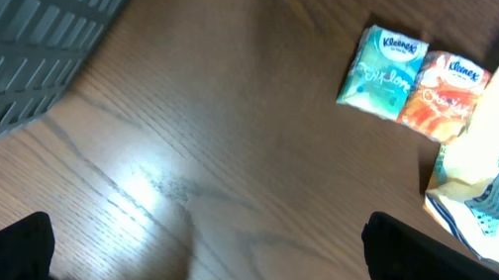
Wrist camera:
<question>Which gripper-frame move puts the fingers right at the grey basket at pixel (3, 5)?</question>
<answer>9.6 cm to the left, then 5.4 cm up, then 9.0 cm forward</answer>
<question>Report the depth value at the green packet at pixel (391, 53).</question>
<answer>28.2 cm</answer>
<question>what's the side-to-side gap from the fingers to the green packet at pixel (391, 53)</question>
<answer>16.5 cm to the right</answer>
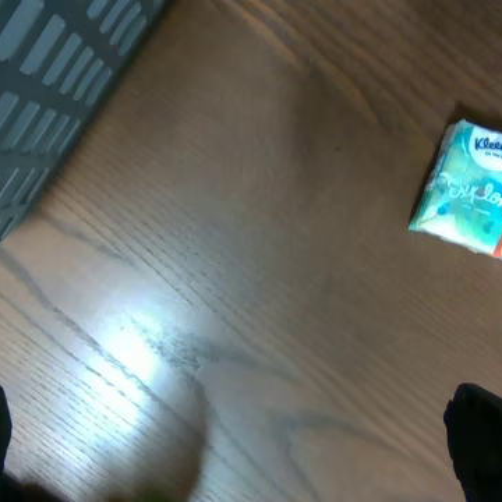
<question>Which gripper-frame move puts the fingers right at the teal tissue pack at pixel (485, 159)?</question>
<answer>16.5 cm to the right, then 0.0 cm up, then 20.8 cm forward</answer>
